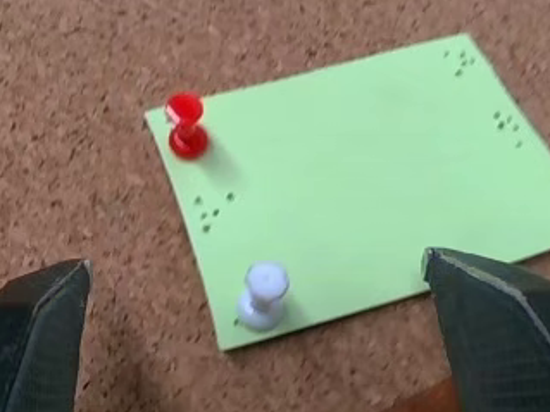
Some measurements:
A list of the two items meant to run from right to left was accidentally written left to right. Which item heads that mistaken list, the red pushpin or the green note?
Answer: the red pushpin
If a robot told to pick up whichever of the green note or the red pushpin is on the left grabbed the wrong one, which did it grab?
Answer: the green note
